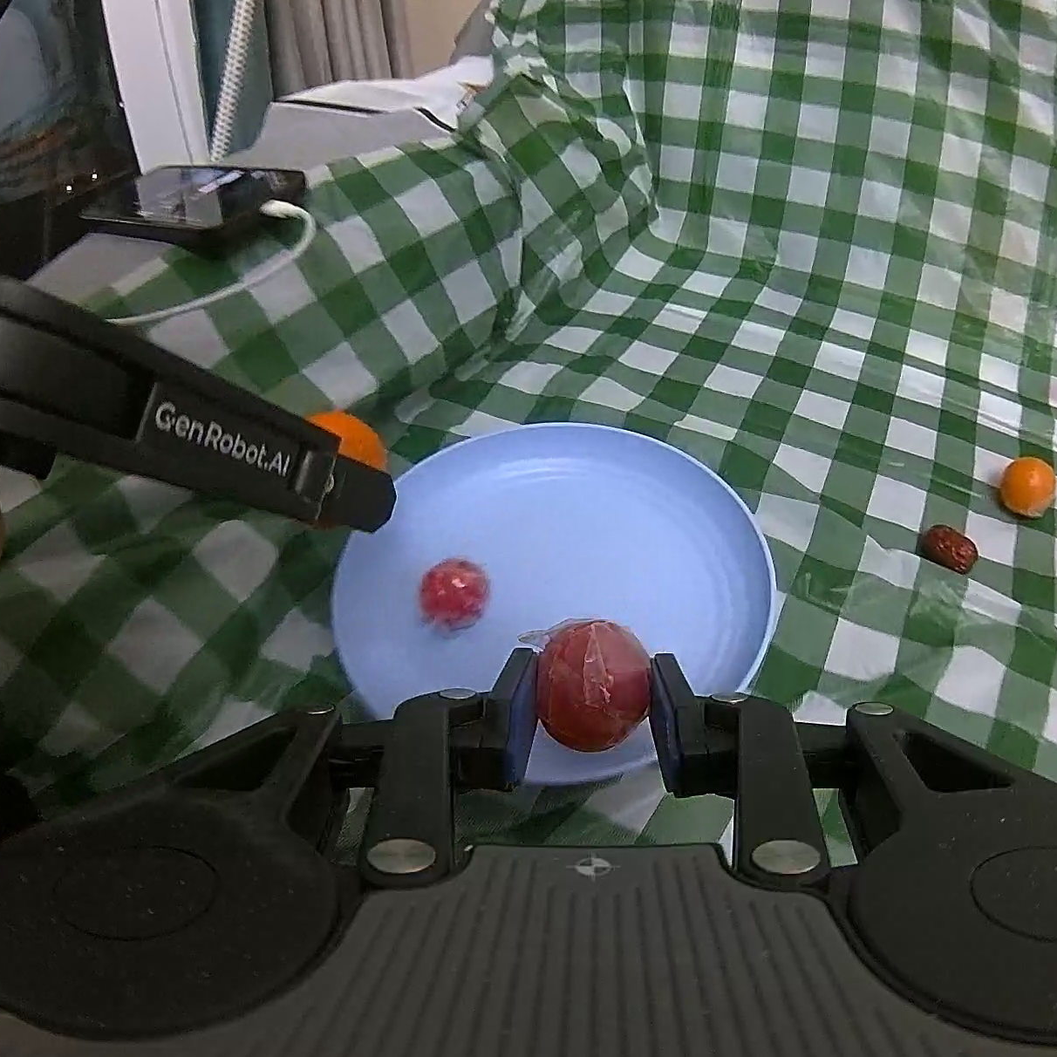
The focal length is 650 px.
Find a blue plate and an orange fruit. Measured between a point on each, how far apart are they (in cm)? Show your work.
Blue plate: pixel (583, 522), depth: about 33.1 cm
Orange fruit: pixel (1029, 483), depth: about 32.1 cm
Difference in the image plane: about 26.0 cm
Depth difference = 33.1 - 32.1 = 1.0 cm
Total distance = sqrt(difference in the image plane^2 + depth difference^2) = sqrt(26.0^2 + 1.0^2) = 26.0 cm
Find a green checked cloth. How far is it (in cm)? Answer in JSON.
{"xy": [855, 219], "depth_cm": 46.3}
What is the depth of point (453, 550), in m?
0.316
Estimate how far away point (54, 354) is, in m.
0.063
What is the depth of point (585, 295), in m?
0.495
